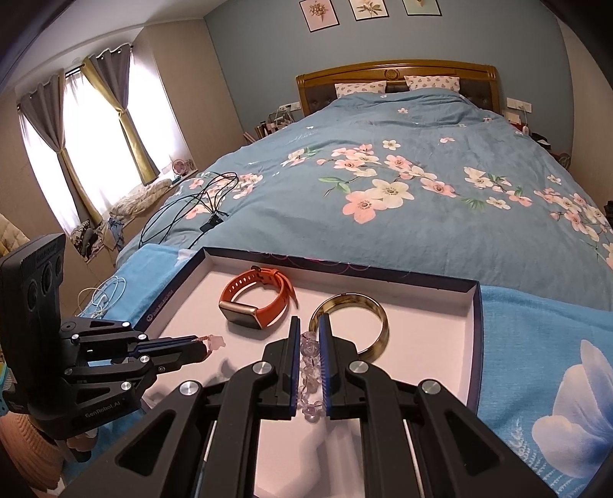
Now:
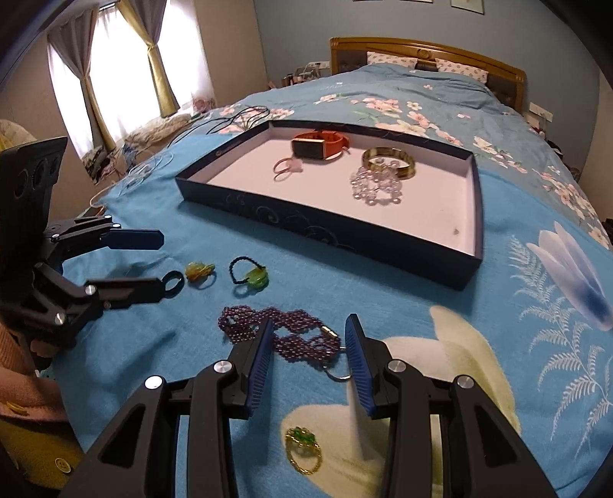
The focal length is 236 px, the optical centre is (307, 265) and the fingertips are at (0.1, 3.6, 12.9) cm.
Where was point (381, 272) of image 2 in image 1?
out of view
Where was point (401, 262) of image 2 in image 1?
out of view
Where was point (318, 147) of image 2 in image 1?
[251, 317]
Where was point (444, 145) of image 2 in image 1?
[435, 275]
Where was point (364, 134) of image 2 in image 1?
[316, 270]
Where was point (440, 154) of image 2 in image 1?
[428, 289]
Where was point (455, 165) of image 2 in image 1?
[451, 299]
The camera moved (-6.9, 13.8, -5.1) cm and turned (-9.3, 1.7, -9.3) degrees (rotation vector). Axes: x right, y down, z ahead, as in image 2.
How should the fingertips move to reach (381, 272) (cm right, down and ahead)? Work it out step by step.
In image 1: out of view, so can't triangulate
Depth by eye ~ 15.0 cm
Right of the camera = (x - centre x) * depth / focal length = (381 - 307) * 15.0 / 236 = 4.7 cm
Down from the camera = (y - centre y) * depth / focal length = (272 - 265) * 15.0 / 236 = 0.4 cm
Offset = (right, down, depth) - fingertips = (4.7, 0.4, 15.0) - (0.1, 3.6, 12.9) = (4.6, -3.2, 2.1) cm
Between the fingers? no
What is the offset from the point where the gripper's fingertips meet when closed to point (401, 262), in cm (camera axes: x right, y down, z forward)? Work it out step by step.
In image 1: out of view, so can't triangulate
Depth by eye ~ 14.4 cm
Right of the camera ~ 6.1 cm
Down from the camera ~ -0.2 cm
Offset = (right, down, depth) - fingertips = (6.1, -0.2, 14.4) - (0.1, 3.6, 12.9) = (6.0, -3.8, 1.5) cm
Between the fingers? no
